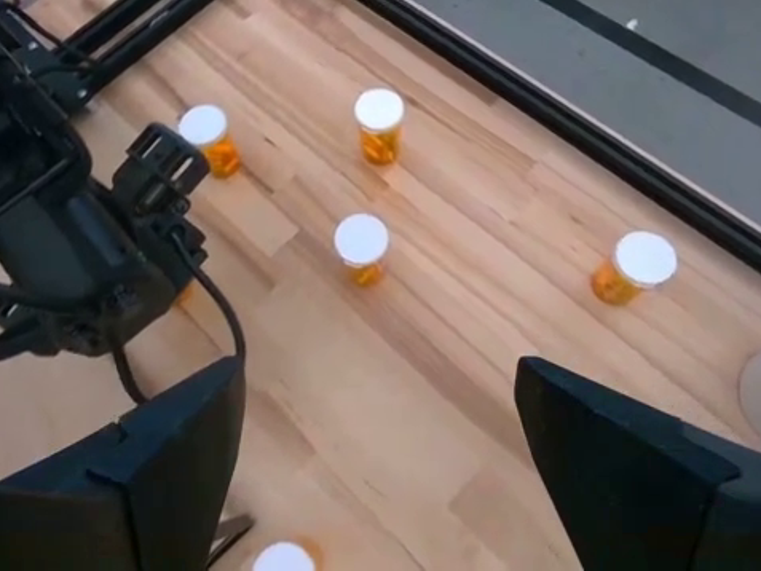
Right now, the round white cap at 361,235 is 332 mm from the gripper tips.
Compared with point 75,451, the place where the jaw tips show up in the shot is higher.
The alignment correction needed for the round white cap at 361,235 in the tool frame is 8 mm to the right and 56 mm down.
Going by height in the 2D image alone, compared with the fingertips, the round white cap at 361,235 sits higher.
